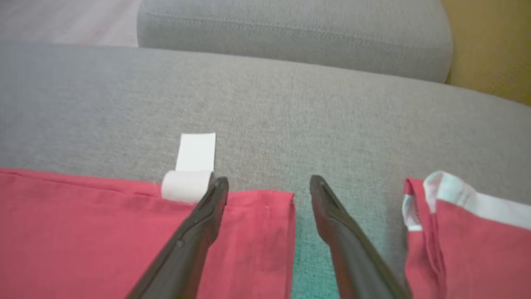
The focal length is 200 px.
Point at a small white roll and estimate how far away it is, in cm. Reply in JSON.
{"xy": [185, 184], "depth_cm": 12.0}
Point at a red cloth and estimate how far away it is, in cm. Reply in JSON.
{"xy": [87, 226], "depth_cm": 11.3}
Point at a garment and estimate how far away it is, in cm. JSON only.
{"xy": [469, 226], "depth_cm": 9.3}
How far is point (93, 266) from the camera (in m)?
0.105
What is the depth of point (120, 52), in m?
0.214
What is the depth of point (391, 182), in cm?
14.1
